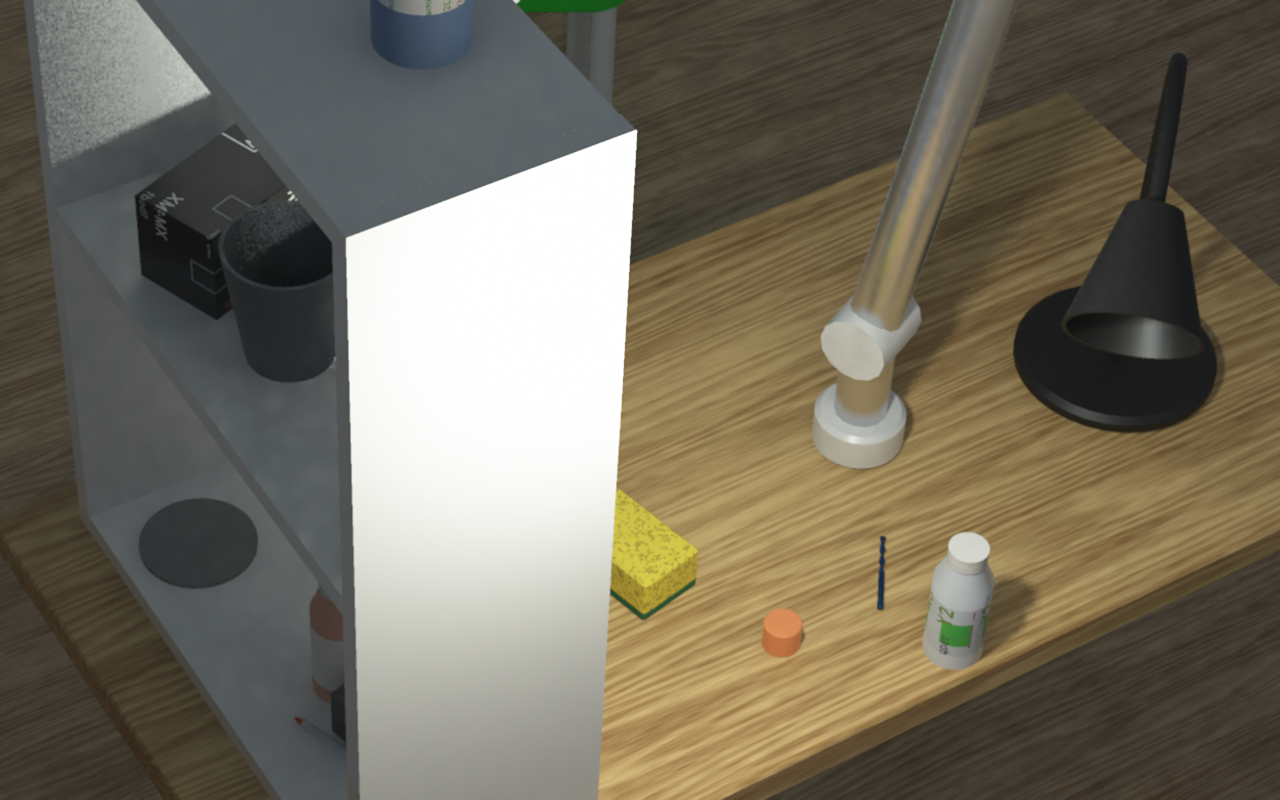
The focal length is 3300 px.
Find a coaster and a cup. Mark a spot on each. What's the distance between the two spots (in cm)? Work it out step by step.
Coaster: at (198, 543), depth ≈ 248.1 cm
Cup: at (281, 290), depth ≈ 209.4 cm
Offset in the image plane ≈ 20.6 cm
Depth offset = 248.1 − 209.4 = 38.7 cm
Total distance = √(offset in the image plane² + depth offset²) = √(20.6² + 38.7²) = 43.8 cm
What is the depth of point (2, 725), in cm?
342.8
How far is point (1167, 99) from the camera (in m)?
2.27
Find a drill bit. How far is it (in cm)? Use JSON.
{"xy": [881, 575], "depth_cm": 251.1}
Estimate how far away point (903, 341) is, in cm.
252.6
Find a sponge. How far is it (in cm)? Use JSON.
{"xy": [648, 559], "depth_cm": 246.5}
